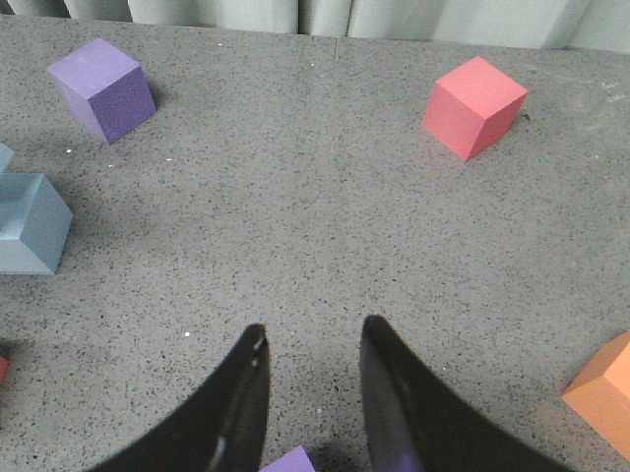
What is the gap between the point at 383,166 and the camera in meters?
0.473

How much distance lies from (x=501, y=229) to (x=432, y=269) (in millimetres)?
80

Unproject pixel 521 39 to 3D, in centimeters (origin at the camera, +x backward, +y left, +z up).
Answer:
(-58.0, -24.8, 21.9)

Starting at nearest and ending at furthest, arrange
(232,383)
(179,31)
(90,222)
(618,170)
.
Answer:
(232,383)
(90,222)
(618,170)
(179,31)

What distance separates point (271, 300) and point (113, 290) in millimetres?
127

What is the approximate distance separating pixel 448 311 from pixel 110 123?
348mm

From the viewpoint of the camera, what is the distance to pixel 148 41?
21.85 inches

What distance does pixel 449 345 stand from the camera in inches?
14.96

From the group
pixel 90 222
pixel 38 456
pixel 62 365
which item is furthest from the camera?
pixel 90 222

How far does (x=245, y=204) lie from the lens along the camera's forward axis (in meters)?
0.444

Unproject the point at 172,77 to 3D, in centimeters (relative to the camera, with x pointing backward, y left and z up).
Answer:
(-52.7, 15.0, 16.0)

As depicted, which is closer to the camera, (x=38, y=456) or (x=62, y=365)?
(x=38, y=456)

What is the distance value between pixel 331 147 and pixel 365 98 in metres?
0.079

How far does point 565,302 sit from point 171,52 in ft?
1.544

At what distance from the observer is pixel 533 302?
1.319ft

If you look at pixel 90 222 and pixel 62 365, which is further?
pixel 90 222

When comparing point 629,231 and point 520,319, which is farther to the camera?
point 629,231

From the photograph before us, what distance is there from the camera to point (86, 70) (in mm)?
441

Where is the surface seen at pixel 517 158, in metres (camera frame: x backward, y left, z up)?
(-0.484, -0.204, 0.066)

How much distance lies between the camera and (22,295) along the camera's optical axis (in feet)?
1.276

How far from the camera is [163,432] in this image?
0.071m

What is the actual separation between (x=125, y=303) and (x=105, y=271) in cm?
3.5

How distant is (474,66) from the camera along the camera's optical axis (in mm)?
465
